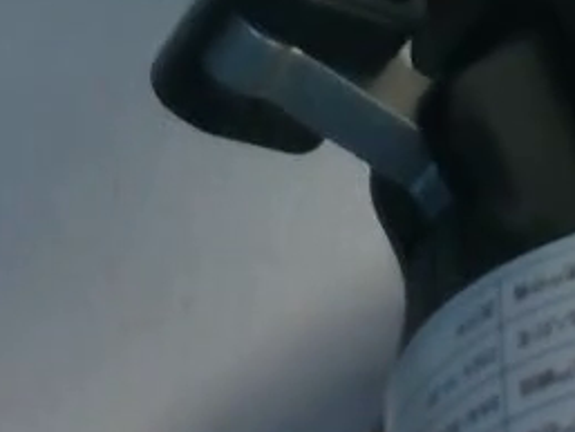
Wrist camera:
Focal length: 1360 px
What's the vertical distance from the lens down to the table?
23.2 cm.
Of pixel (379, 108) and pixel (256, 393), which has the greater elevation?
Pixel (379, 108).
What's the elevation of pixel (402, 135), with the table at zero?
12.3 cm.
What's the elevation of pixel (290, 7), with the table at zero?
11.6 cm.
